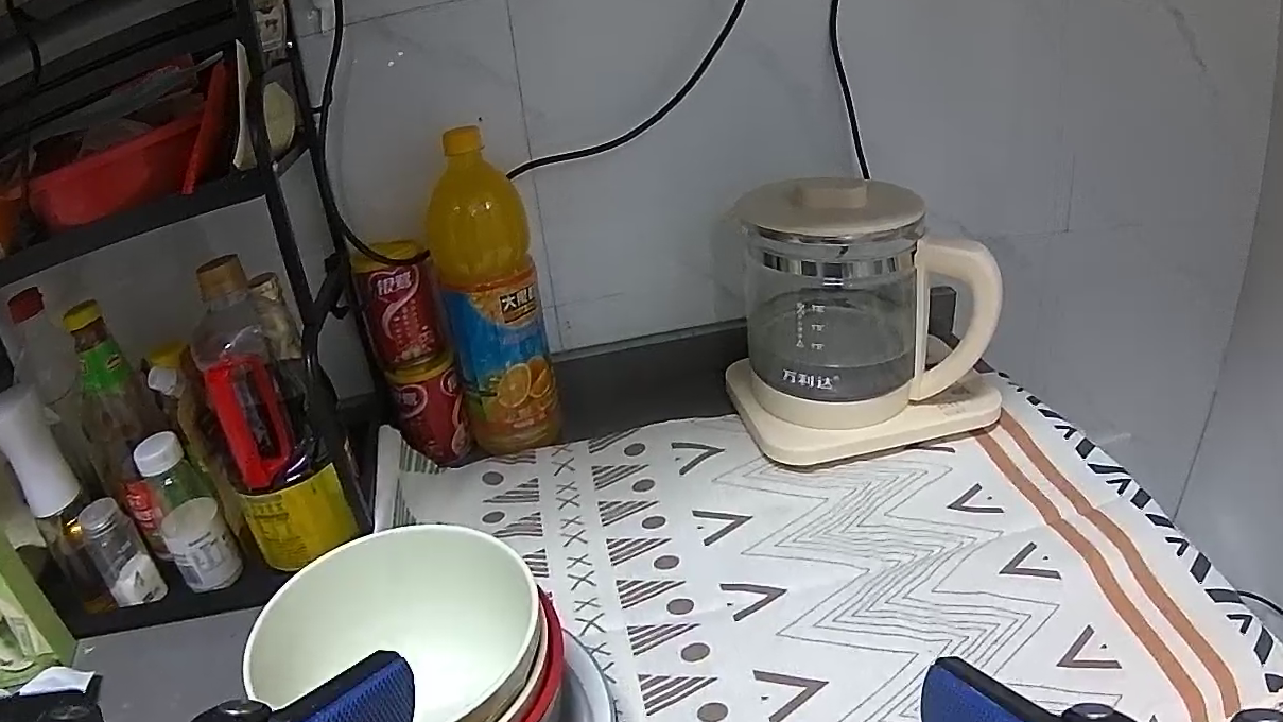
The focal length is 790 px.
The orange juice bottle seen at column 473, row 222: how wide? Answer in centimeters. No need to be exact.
7
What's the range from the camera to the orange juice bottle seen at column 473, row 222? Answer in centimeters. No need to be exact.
55
